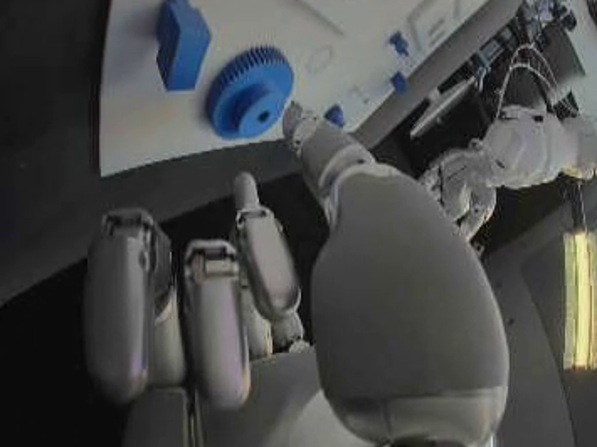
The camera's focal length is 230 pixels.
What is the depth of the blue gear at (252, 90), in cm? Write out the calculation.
Actual span ≈ 5.4 cm
Edge pixels: (215, 129), (285, 58)
Span in the image = sqrt((285 - 215)^2 + (129 - 58)^2) = 100 px
Distance from the camera = focal length * actual span / span in the image = 230 * 5.4 / 100 = 12.4 cm
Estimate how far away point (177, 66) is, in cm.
6.4
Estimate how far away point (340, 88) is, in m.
0.226
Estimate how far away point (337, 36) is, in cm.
14.7
